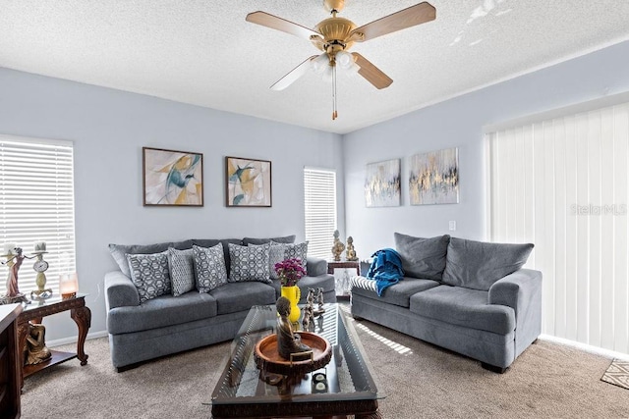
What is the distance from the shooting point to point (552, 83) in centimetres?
308

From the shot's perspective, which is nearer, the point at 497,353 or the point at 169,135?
the point at 497,353

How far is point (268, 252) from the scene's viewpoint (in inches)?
150

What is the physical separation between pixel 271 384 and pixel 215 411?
273 millimetres

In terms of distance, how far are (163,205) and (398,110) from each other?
128 inches

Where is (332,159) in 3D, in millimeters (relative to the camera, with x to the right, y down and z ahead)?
(308, -850, 5434)

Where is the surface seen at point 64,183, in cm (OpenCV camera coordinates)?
(-251, -27, 321)

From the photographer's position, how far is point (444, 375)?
246cm

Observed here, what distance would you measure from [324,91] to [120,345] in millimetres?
3152

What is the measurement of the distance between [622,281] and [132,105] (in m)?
5.02

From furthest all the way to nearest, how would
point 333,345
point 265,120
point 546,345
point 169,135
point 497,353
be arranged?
point 265,120, point 169,135, point 546,345, point 497,353, point 333,345

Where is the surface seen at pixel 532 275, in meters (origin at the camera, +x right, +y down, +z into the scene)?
(1.99, 0.60, 2.92)

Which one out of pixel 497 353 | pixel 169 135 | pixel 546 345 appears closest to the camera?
pixel 497 353

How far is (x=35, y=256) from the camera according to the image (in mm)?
2777

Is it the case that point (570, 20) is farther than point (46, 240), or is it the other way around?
point (46, 240)

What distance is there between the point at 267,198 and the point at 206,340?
214 cm

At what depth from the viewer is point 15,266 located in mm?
2602

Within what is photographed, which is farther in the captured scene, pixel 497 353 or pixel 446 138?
pixel 446 138

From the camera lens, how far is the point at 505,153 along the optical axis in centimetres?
344

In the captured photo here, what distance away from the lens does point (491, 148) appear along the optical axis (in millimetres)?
3551

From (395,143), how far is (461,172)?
43.6 inches

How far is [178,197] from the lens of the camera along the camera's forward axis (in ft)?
12.6

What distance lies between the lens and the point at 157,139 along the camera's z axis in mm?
3729
